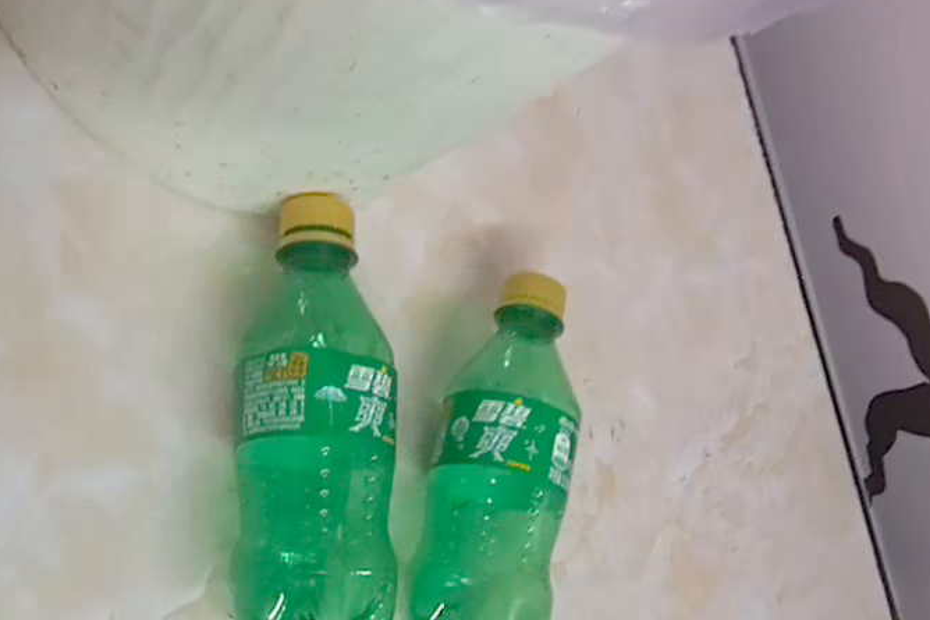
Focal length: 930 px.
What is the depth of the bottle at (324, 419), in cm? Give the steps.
Real span ≈ 5.7 cm
Opposite edges: (237, 419), (394, 419)
Span in the image = 394 - 237 = 157 px
Distance = focal length * real span / span in the image = 930 * 5.7 / 157 = 33.8 cm
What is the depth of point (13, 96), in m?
0.34
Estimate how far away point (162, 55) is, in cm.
28.9
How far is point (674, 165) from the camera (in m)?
0.54
